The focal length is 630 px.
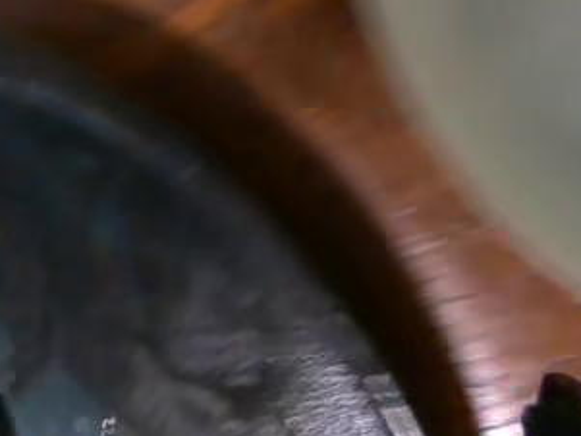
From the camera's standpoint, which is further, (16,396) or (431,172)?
(16,396)

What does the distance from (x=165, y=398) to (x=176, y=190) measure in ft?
0.203

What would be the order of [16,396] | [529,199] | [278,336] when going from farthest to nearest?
[16,396]
[278,336]
[529,199]

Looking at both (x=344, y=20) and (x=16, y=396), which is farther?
(x=16, y=396)

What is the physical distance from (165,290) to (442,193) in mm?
78

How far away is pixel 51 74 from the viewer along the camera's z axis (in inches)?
6.67

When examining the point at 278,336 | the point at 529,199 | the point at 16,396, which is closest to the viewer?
the point at 529,199

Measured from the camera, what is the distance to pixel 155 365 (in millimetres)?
178

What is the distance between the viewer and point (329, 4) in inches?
5.82

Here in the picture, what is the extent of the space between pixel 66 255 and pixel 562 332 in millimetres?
133

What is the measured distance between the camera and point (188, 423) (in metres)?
0.178

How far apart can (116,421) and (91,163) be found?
79 millimetres

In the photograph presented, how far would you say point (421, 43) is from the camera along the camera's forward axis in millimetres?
136

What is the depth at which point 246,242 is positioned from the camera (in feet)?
0.526

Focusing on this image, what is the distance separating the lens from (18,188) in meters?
0.182

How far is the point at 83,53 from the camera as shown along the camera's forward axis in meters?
0.174

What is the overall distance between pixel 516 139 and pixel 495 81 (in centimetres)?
1.3

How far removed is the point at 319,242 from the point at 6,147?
0.318 feet

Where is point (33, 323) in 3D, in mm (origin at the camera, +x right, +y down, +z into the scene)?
(-80, 33, 192)

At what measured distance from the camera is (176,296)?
0.561 feet

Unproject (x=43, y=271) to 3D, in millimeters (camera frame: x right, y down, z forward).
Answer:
(-75, 16, 186)

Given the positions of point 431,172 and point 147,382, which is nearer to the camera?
point 431,172

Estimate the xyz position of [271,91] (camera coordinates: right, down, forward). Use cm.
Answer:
(-0.5, -3.2, 15.7)
